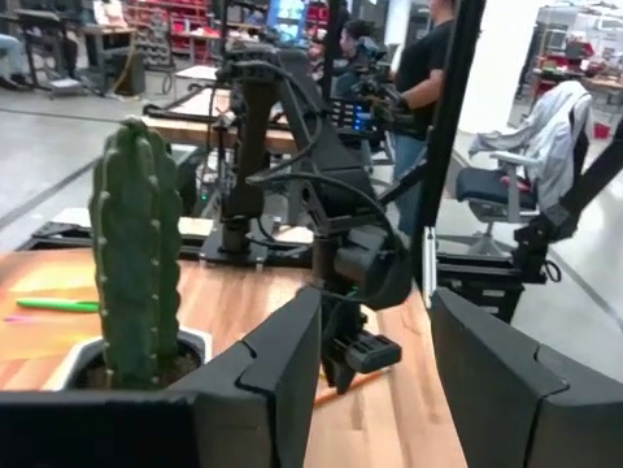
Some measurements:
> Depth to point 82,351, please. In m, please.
0.419 metres, roughly.
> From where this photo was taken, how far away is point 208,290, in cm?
Around 75.2 centimetres.
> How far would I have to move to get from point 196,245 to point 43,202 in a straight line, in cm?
Close to 258.9 centimetres.
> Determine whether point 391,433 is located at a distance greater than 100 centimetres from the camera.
Nope
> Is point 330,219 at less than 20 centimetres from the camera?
Nope
